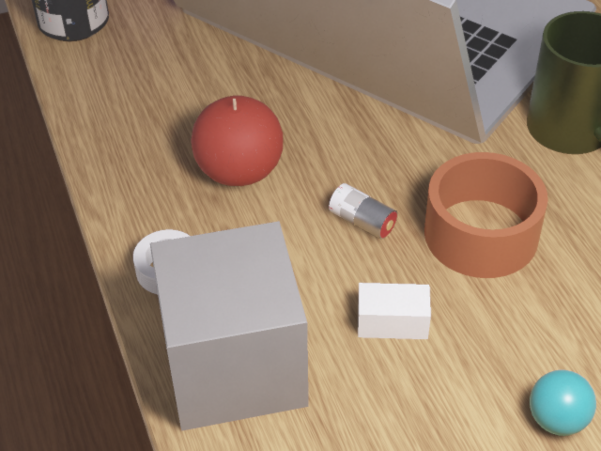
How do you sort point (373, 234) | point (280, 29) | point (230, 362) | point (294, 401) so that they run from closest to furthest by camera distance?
point (230, 362)
point (294, 401)
point (373, 234)
point (280, 29)

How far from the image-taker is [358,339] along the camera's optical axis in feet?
2.625

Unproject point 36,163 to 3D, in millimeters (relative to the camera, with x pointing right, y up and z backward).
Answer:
(-476, 112, -1943)

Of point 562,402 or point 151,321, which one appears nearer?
point 562,402

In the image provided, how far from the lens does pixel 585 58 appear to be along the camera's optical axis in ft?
3.079

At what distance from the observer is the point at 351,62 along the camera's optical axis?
93.6 centimetres

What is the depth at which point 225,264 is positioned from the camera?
721 mm

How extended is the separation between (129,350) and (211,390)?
103mm

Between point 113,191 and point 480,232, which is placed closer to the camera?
point 480,232

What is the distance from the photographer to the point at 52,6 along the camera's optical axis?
1.007 meters

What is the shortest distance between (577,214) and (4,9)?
65.29 inches

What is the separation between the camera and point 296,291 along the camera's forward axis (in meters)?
0.705

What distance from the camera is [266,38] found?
1.004 meters

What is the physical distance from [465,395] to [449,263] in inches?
4.63

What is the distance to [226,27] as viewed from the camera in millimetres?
1041

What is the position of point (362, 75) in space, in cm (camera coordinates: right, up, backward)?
(5.5, 13.2, -94.8)

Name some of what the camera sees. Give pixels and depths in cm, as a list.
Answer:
- block (393, 311): 78.2 cm
- battery (362, 210): 85.6 cm

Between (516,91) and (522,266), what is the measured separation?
0.198 meters
